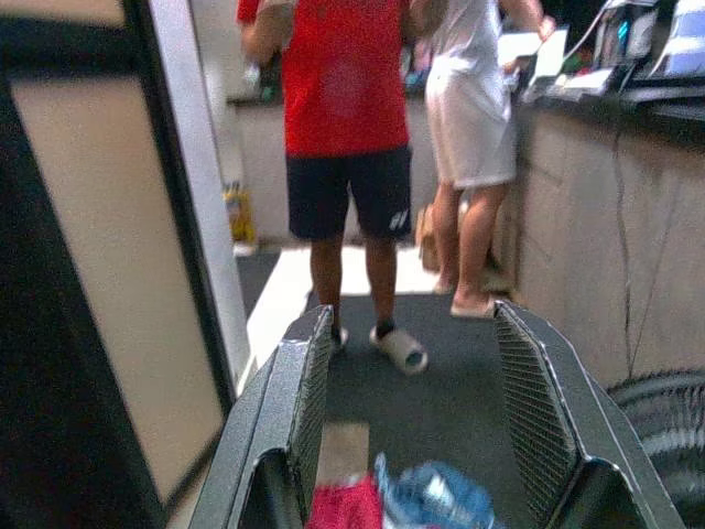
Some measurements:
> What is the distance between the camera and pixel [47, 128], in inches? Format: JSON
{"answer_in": 25.4}
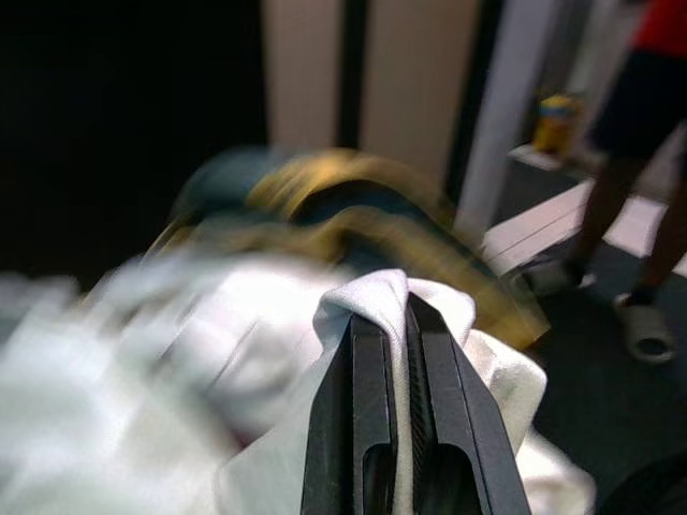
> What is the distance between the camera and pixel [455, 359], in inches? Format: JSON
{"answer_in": 3.2}
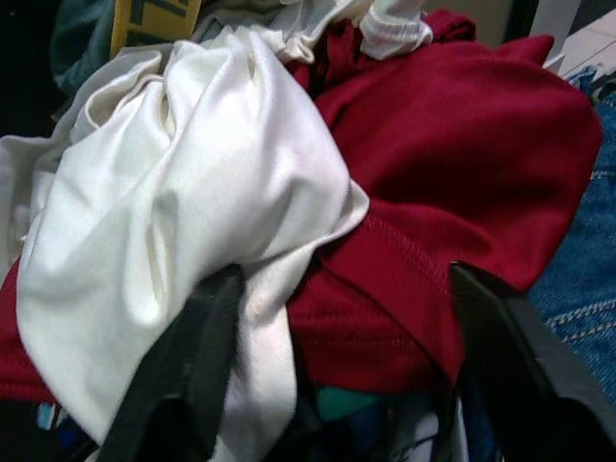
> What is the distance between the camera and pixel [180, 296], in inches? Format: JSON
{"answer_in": 3.7}
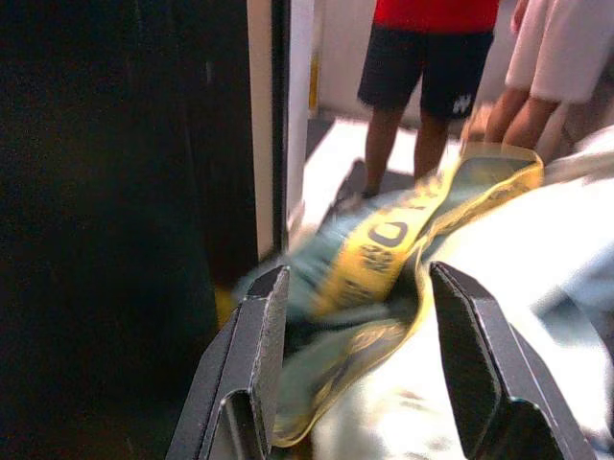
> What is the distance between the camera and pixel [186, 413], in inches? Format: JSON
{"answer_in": 2.7}
